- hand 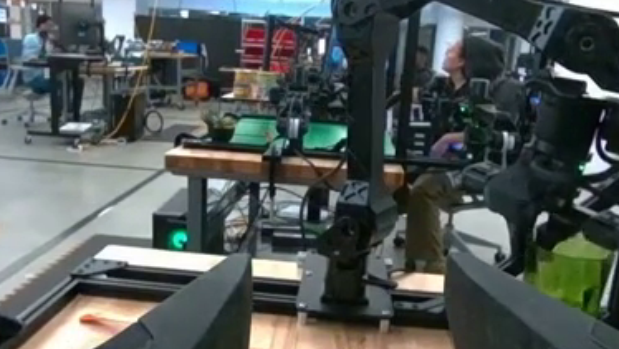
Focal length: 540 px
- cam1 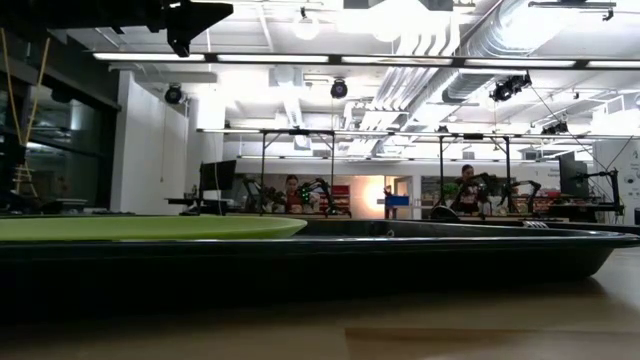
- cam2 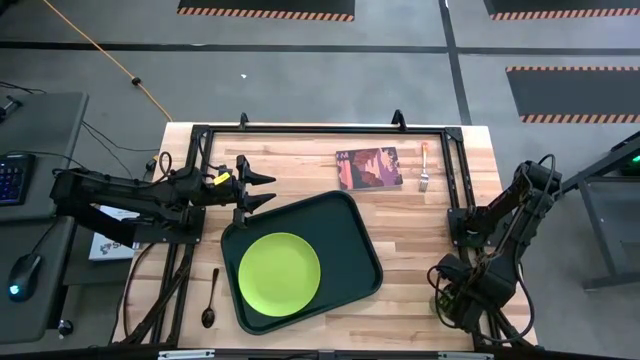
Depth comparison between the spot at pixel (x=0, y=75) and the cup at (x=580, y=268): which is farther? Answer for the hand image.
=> I think the spot at pixel (x=0, y=75).
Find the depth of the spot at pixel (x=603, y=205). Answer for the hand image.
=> That's 2.1 feet.
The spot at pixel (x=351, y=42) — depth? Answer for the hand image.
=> 2.1 feet or so.
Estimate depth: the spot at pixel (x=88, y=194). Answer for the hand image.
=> It's about 13.1 feet away.
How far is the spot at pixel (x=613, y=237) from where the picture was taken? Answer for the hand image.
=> The spot at pixel (x=613, y=237) sits about 1.7 feet away.
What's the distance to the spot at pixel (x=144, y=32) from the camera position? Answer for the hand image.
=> I'd estimate 18.4 feet.
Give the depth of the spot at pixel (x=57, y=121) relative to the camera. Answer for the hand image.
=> I'd say 17.8 feet.
